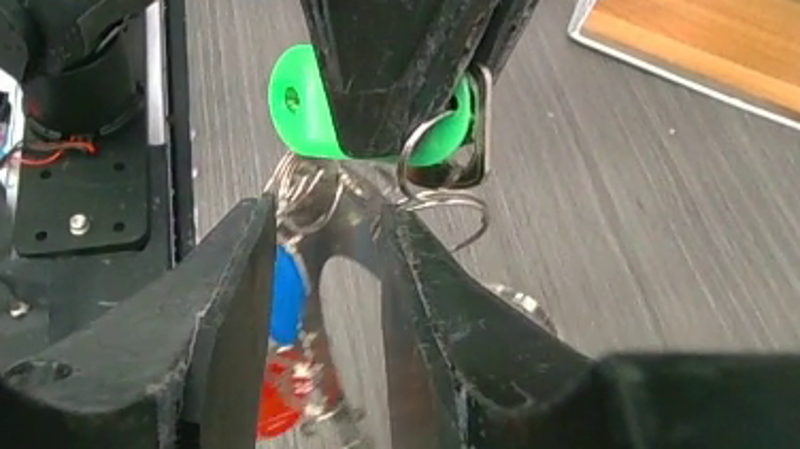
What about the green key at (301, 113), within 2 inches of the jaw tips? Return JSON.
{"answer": true}
